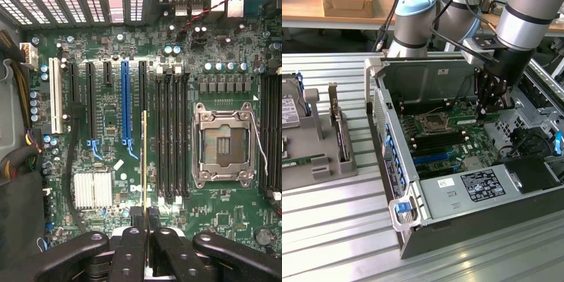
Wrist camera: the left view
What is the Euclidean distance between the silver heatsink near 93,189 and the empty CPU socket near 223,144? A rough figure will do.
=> 164 mm
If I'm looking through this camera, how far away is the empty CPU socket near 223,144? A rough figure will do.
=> 281 mm
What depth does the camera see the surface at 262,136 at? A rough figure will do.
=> 281 mm
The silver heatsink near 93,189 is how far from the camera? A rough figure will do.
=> 276 mm
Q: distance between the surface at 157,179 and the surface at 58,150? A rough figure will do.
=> 125 mm
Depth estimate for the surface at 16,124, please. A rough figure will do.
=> 253 mm
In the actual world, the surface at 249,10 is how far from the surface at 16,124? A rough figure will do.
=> 295 mm
